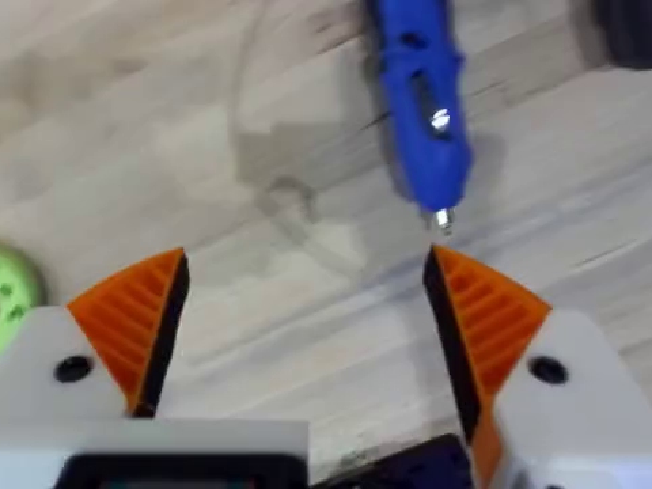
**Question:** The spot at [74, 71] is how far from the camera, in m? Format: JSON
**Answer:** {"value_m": 0.349}

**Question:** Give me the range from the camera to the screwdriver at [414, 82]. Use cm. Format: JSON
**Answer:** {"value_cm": 32.0}

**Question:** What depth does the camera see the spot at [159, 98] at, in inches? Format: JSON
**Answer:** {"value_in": 14.0}

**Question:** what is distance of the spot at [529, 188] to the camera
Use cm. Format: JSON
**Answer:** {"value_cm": 38.6}

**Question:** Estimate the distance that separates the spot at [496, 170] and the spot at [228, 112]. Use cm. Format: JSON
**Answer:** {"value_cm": 20.5}

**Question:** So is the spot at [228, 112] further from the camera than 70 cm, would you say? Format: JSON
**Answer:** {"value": false}

